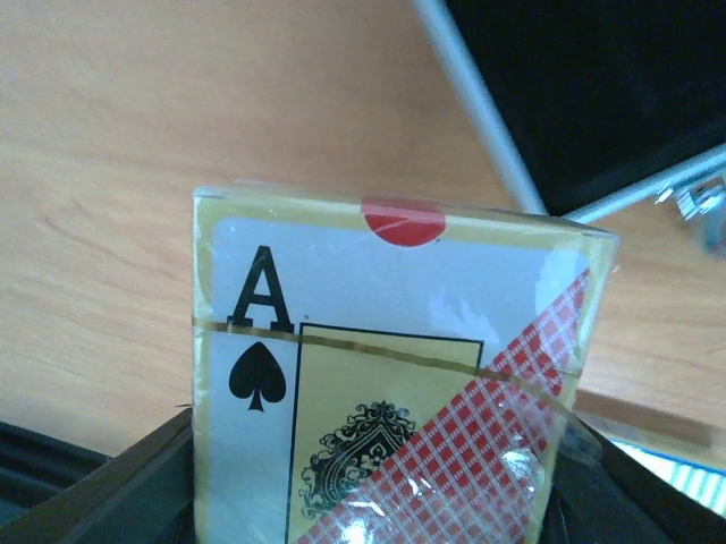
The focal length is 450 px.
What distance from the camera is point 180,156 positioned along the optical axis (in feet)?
0.677

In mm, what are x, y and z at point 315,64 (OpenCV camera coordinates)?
(-21, -89, 190)

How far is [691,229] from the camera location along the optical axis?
0.172 meters

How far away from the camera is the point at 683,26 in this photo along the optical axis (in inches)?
5.75

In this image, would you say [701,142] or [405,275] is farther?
[701,142]

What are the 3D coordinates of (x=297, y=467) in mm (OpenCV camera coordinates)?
(-11, 32, 73)

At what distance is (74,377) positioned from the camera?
23.3 cm

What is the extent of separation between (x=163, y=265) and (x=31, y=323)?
0.287 feet

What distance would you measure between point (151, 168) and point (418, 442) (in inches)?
7.56

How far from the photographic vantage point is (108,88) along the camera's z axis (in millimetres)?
209

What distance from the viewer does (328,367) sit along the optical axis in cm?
7.0

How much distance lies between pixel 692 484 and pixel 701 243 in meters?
0.092

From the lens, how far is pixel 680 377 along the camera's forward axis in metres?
0.180

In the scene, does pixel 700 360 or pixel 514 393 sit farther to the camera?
pixel 700 360

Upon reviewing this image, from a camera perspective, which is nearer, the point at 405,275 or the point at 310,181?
the point at 405,275

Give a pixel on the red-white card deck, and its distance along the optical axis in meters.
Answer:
(397, 374), 0.070 meters

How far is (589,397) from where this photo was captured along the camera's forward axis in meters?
0.187

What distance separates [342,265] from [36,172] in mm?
229
